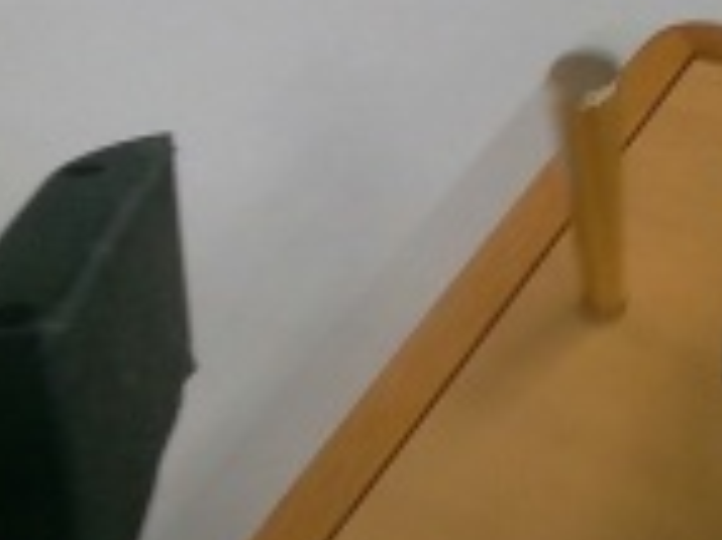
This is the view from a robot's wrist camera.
Checking: how far is the upright brass peg from my camera right now? Report lengths in centimetres. No need to be exact. -> 14
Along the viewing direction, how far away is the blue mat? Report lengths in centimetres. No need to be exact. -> No blue mat in view.
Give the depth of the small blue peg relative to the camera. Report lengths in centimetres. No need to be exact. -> Small blue peg not found.
Estimate depth: point <184, 58>. Report lengths in centimetres. No need to be exact. -> 18
